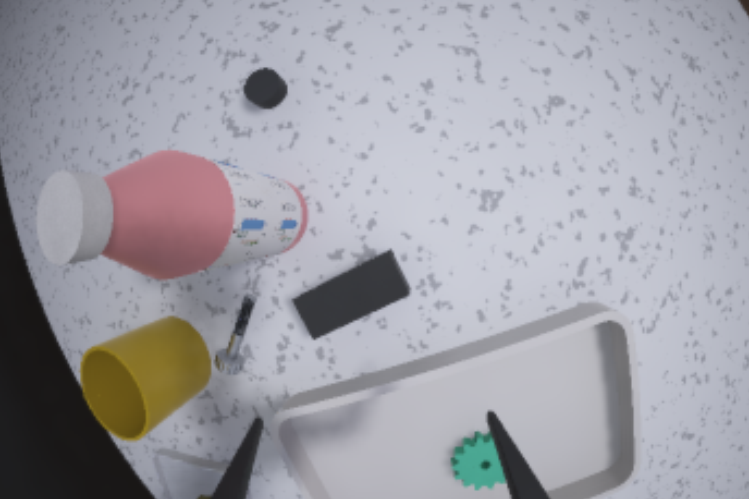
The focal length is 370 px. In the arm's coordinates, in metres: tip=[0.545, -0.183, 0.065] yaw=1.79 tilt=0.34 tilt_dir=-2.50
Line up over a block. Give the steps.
Block: at (351, 295)
Spot straight below the gripper: (397, 333)
Offset right in the image ≈ -0.028 m
Offset up in the image ≈ 0.033 m
Image right, in the arm's axes = (cos(yaw), sin(yaw)) = (cos(1.79), sin(1.79)) = (-0.217, 0.976)
Image up, in the arm's axes = (-sin(yaw), cos(yaw)) = (-0.976, -0.217)
Move = offset right * image right + offset up * image up = -0.028 * (-0.217, 0.976) + 0.033 * (-0.976, -0.217) = (-0.026, -0.034) m
Target = tip + move = (0.545, -0.183) + (-0.026, -0.034) = (0.519, -0.217) m
Length of the move = sqrt((-0.026)^2 + (-0.034)^2) = 0.043 m
Lined up before moving (within 0.02 m)? 0.043 >= 0.02, so no
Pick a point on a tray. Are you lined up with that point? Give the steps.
Tray: at (414, 432)
Spot straight below the gripper: (397, 333)
Offset right in the image ≈ 0.014 m
Offset up in the image ≈ -0.082 m
Image right, in the arm's axes = (cos(yaw), sin(yaw)) = (cos(1.79), sin(1.79)) = (-0.217, 0.976)
Image up, in the arm's axes = (-sin(yaw), cos(yaw)) = (-0.976, -0.217)
Move = offset right * image right + offset up * image up = 0.014 * (-0.217, 0.976) + (-0.082) * (-0.976, -0.217) = (0.077, 0.031) m
Target = tip + move = (0.545, -0.183) + (0.077, 0.031) = (0.622, -0.152) m
Length of the move = sqrt(0.077^2 + 0.031^2) = 0.083 m
Lined up (within 0.02 m)? 0.083 >= 0.02, so no
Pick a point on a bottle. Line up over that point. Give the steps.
Bottle: at (168, 214)
Spot straight below the gripper: (397, 333)
Offset right in the image ≈ -0.070 m
Offset up in the image ≈ 0.085 m
Image right, in the arm's axes = (cos(yaw), sin(yaw)) = (cos(1.79), sin(1.79)) = (-0.217, 0.976)
Image up, in the arm's axes = (-sin(yaw), cos(yaw)) = (-0.976, -0.217)
Move = offset right * image right + offset up * image up = -0.070 * (-0.217, 0.976) + 0.085 * (-0.976, -0.217) = (-0.068, -0.087) m
Target = tip + move = (0.545, -0.183) + (-0.068, -0.087) = (0.477, -0.270) m
Length of the move = sqrt((-0.068)^2 + (-0.087)^2) = 0.110 m
Lined up before moving (within 0.02 m)? 0.110 >= 0.02, so no
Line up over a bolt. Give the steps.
Bolt: at (229, 356)
Spot straight below the gripper: (397, 333)
Offset right in the image ≈ -0.129 m
Offset up in the image ≈ -0.016 m
Image right, in the arm's axes = (cos(yaw), sin(yaw)) = (cos(1.79), sin(1.79)) = (-0.217, 0.976)
Image up, in the arm's axes = (-sin(yaw), cos(yaw)) = (-0.976, -0.217)
Move = offset right * image right + offset up * image up = -0.129 * (-0.217, 0.976) + (-0.016) * (-0.976, -0.217) = (0.044, -0.122) m
Target = tip + move = (0.545, -0.183) + (0.044, -0.122) = (0.589, -0.305) m
Length of the move = sqrt(0.044^2 + (-0.122)^2) = 0.130 m
Lined up before moving (within 0.02 m)? 0.130 >= 0.02, so no
